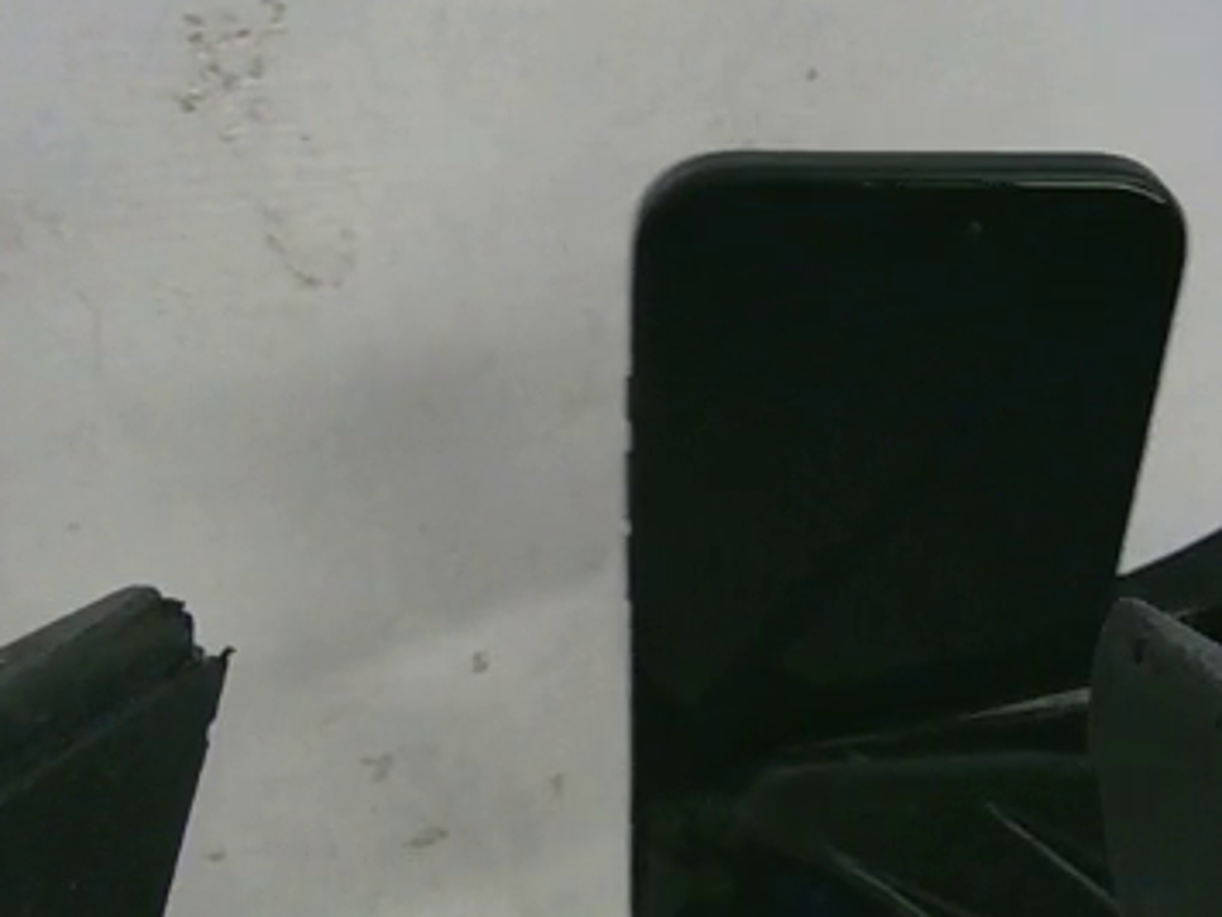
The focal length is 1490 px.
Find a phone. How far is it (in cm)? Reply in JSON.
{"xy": [901, 307], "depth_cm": 19.0}
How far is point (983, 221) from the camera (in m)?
0.185
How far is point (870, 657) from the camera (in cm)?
21.7
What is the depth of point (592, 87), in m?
0.414
